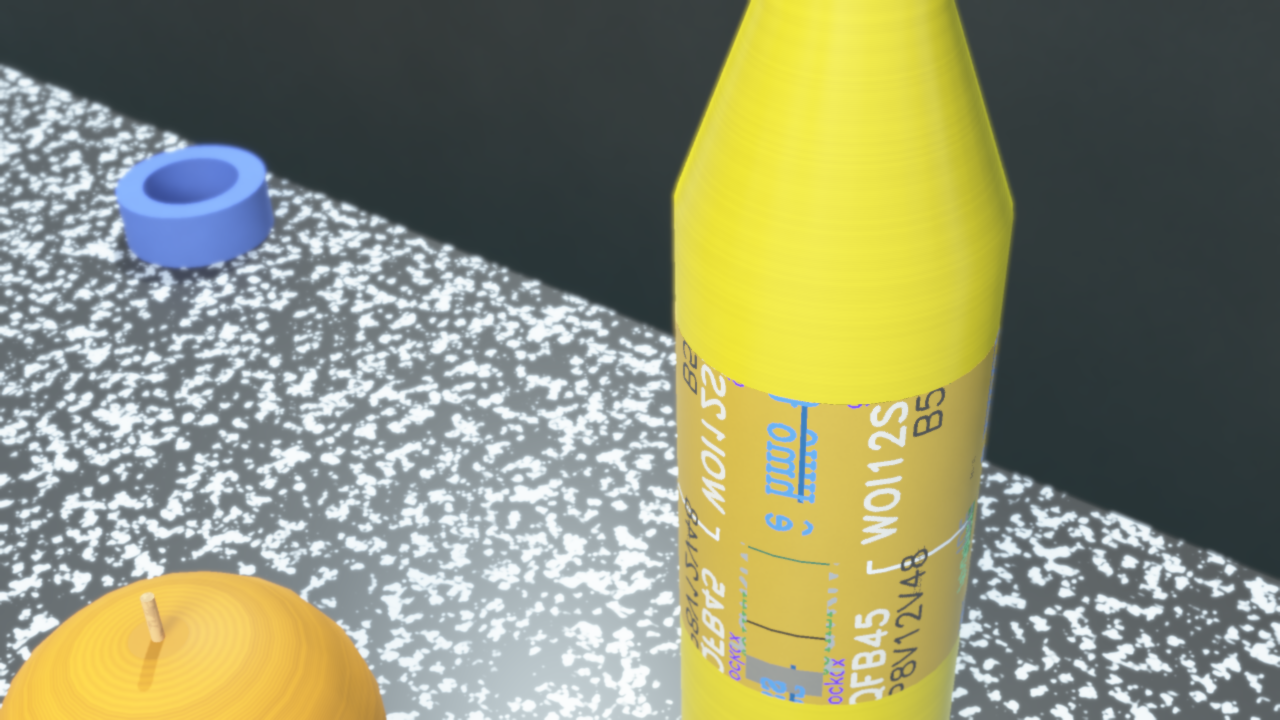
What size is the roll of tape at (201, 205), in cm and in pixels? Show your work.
Real size ~ 4.8 cm
Opposite edges: (122, 221), (268, 192)
Size in the image = sqrt((268 - 122)**2 + (221 - 192)**2) = 149 px
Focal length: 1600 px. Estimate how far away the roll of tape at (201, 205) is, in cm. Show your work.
Depth = focal length * real size / size in the image = 1600 * 4.8 / 149 = 51.5 cm
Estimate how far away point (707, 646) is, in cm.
32.7
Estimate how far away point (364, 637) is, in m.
0.393
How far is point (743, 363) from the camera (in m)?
0.278
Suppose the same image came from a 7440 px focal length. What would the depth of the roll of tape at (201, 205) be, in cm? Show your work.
Depth = focal length * real size / size in the image = 7440 * 4.8 / 149 = 239.7 cm
